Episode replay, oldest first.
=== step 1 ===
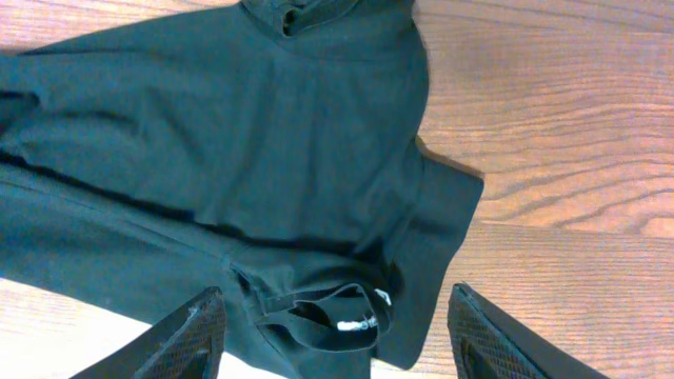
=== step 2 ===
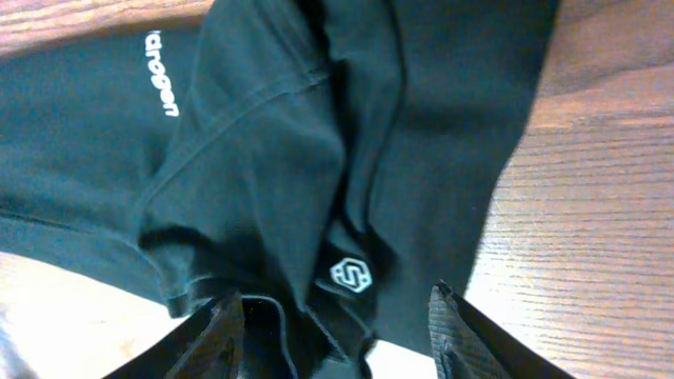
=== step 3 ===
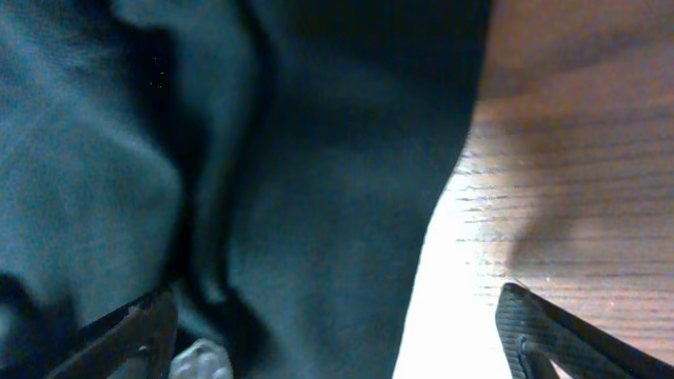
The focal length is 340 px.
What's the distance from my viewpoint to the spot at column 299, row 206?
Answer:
About 10.1 centimetres
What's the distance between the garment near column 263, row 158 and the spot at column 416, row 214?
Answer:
About 4.8 centimetres
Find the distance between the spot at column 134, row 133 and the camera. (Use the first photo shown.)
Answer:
About 35.1 centimetres
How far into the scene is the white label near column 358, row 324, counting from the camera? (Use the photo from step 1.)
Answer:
About 29.8 centimetres
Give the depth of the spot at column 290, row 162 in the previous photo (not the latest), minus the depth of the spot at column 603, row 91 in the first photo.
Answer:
-13.6 centimetres
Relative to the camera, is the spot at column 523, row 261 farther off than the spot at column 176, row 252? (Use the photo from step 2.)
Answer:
No
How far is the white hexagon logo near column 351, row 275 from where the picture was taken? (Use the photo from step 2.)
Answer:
About 19.6 centimetres
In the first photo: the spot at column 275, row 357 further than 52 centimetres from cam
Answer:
No
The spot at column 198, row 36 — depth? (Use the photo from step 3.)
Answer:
About 9.0 centimetres
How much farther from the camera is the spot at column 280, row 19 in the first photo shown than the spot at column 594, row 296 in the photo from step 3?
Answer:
24.4 centimetres
